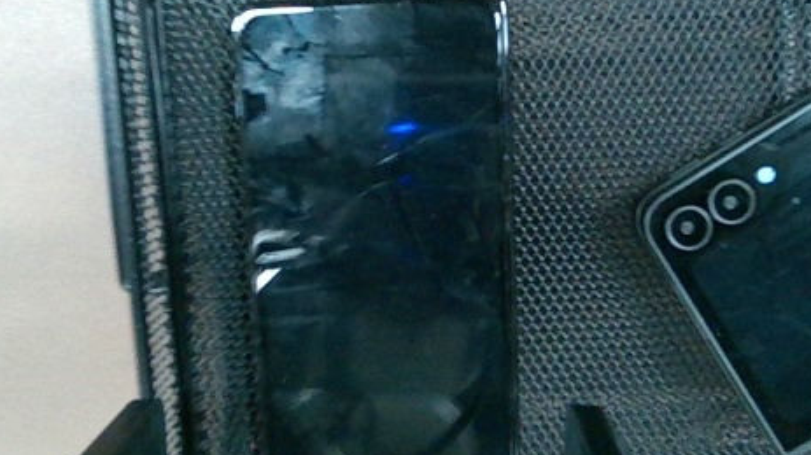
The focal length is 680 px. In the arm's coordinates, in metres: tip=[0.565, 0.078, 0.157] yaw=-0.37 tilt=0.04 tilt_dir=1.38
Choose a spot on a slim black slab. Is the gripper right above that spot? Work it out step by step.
Slim black slab: pixel (379, 279)
Going straight down, the gripper lands at: (378, 375)
Error right in the image ≈ 0.000 m
Error up in the image ≈ 0.029 m
Image right, in the arm's axes = (cos(yaw), sin(yaw)) = (cos(-0.37), sin(-0.37)) = (0.932, -0.362)
Image up, in the arm's axes = (-sin(yaw), cos(yaw)) = (0.362, 0.932)
Move = error right * image right + error up * image up = 0.000 * (0.932, -0.362) + 0.029 * (0.362, 0.932) = (0.010, 0.027) m
Target = tip + move = (0.565, 0.078) + (0.010, 0.027) = (0.575, 0.105) m
Length of the move = sqrt(0.010^2 + 0.027^2) = 0.029 m
Lined up (within 0.02 m)? 0.029 >= 0.02, so no
